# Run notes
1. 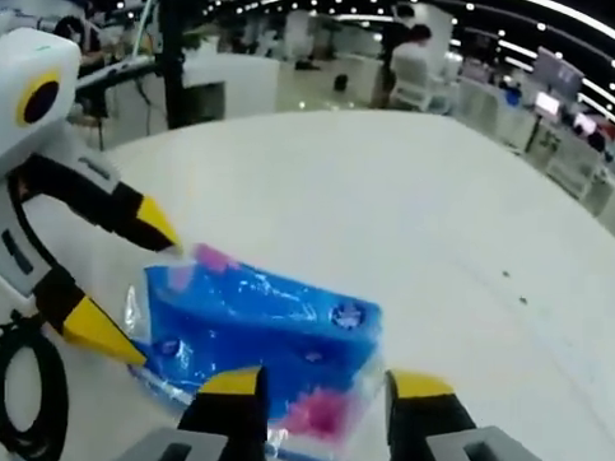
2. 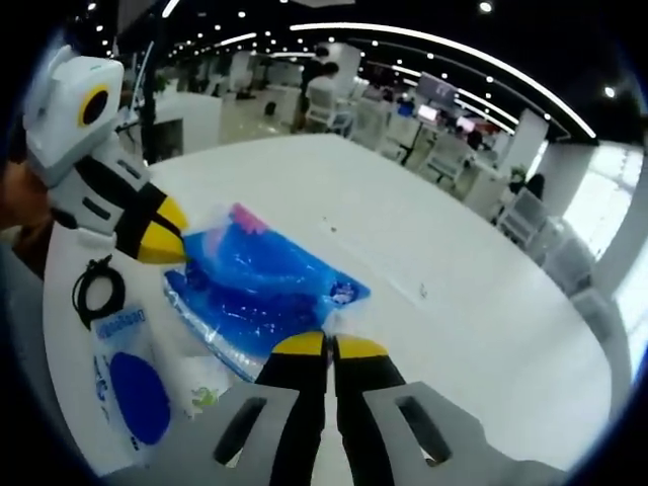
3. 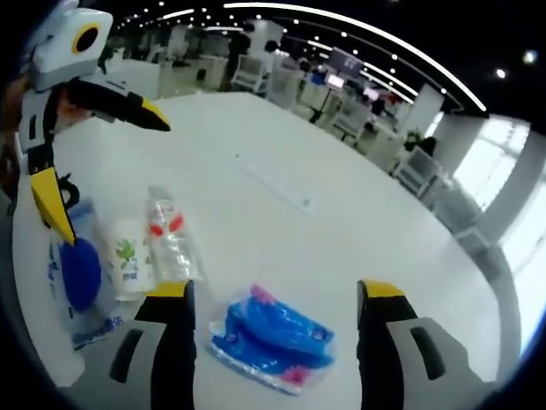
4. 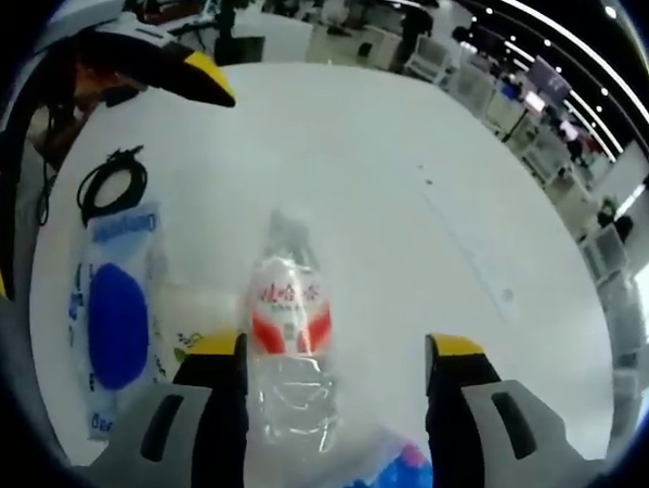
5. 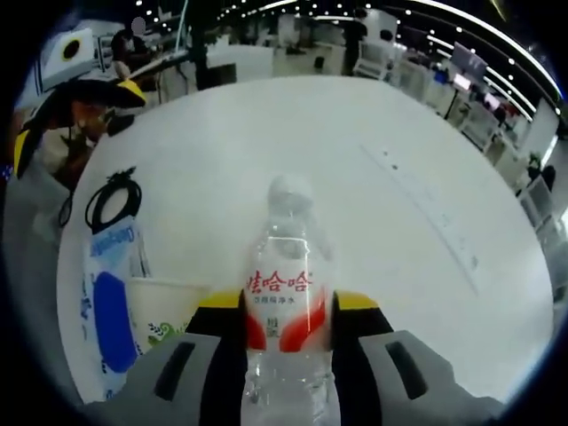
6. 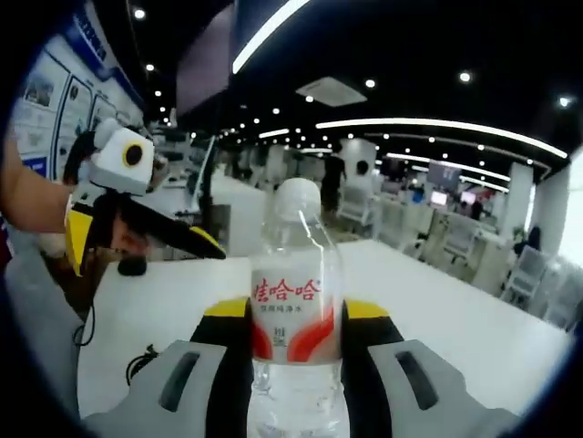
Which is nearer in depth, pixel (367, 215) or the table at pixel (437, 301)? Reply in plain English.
It looks like the table at pixel (437, 301) is nearer.
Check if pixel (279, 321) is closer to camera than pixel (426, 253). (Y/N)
Y.
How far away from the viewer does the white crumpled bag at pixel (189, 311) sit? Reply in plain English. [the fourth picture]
The camera is 15.6 centimetres from the white crumpled bag at pixel (189, 311).
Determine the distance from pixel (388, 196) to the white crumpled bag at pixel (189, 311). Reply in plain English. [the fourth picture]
That's roughly 24.3 centimetres.
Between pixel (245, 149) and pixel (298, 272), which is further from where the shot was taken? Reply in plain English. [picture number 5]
Pixel (245, 149) is the farther one.
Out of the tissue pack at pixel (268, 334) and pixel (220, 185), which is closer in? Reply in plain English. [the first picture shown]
Pretty sure it's the tissue pack at pixel (268, 334).
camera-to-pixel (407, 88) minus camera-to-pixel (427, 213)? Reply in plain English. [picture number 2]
Around 288.4 centimetres deeper.
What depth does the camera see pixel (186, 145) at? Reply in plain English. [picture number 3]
Estimated at 41.2 centimetres.
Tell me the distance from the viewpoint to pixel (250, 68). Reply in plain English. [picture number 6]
273.0 centimetres from the camera.
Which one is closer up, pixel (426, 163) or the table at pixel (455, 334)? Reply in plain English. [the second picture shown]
Should be the table at pixel (455, 334).
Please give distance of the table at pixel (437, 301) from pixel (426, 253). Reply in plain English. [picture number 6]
They're about 274.4 centimetres apart.
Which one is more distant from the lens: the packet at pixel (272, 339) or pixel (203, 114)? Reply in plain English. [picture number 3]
Pixel (203, 114) is the farther one.
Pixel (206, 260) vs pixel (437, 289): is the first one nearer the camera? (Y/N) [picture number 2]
Y.
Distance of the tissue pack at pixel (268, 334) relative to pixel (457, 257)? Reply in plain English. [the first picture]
19.0 centimetres
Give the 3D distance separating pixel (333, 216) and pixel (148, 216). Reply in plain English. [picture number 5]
Estimated: 21.9 centimetres.
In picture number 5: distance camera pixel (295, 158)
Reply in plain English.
That's 25.2 centimetres.
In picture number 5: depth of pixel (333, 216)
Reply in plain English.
Approximately 19.7 centimetres.
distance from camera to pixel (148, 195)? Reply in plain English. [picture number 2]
I'd say 11.6 centimetres.
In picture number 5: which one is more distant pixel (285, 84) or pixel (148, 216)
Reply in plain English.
Pixel (285, 84).
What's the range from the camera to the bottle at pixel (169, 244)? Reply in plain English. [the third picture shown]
Approximately 18.6 centimetres.
